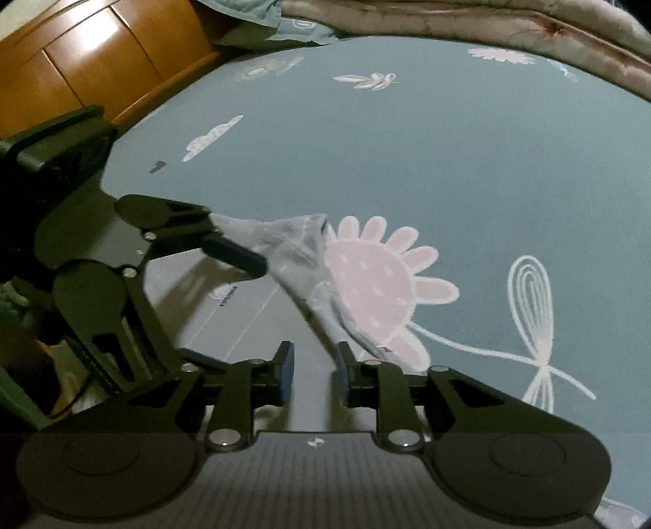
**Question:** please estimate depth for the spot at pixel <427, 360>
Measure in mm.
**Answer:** 170

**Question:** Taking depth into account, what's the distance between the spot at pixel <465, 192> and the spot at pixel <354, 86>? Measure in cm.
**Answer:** 31.0

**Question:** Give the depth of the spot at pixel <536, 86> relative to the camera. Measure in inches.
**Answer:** 12.0

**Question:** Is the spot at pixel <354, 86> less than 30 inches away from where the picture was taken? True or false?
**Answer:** True

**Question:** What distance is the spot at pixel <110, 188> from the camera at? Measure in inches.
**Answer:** 20.2

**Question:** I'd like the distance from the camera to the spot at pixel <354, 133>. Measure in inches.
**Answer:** 13.0

